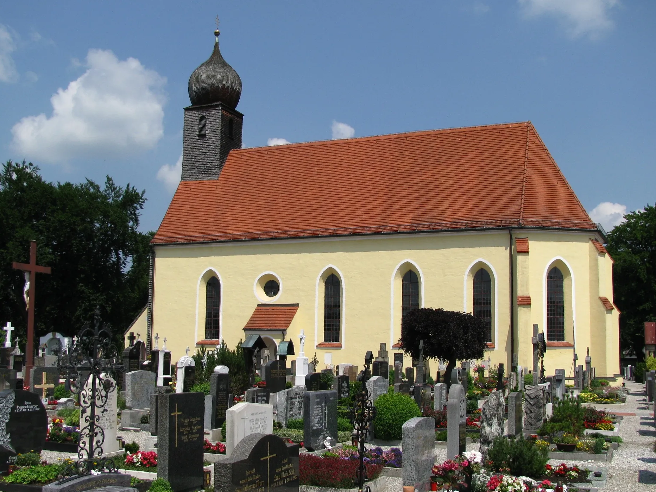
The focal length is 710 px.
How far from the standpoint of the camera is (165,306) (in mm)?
29842

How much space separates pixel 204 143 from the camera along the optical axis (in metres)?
32.1

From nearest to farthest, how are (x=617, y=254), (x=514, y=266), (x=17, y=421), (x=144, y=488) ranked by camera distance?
1. (x=144, y=488)
2. (x=17, y=421)
3. (x=514, y=266)
4. (x=617, y=254)

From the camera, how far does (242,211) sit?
29.6 meters

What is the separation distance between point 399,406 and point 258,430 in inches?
136

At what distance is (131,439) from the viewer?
13.8m

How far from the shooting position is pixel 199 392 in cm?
982

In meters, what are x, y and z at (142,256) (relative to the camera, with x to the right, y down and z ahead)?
(-10.87, 0.59, 41.69)

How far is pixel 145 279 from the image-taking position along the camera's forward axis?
1782 inches

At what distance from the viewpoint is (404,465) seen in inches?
365

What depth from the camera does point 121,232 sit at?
3861cm

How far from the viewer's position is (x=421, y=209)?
26324mm

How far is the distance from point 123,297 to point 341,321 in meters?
16.9

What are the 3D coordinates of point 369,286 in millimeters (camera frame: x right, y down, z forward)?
(1562, 1509, 26594)

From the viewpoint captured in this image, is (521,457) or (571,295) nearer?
(521,457)

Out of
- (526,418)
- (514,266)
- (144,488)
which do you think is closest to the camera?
(144,488)

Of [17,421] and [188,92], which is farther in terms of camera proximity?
[188,92]

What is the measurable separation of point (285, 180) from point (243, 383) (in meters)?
11.6

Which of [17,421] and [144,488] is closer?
[144,488]

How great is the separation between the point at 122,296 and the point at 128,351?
16.6 meters

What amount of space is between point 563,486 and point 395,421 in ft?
14.6

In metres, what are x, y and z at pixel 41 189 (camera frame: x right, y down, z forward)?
(-14.91, -2.92, 36.95)

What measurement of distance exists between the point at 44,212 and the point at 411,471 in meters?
32.5
